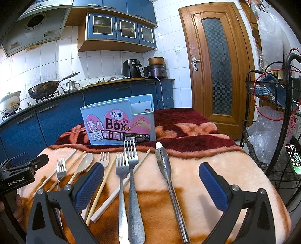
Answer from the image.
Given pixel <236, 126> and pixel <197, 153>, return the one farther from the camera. pixel <236, 126>
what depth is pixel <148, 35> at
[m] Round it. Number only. 1.26
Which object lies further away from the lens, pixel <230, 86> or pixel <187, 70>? pixel <187, 70>
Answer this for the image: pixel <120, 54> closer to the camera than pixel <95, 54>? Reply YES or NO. NO
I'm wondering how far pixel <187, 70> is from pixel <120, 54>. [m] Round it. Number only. 0.97
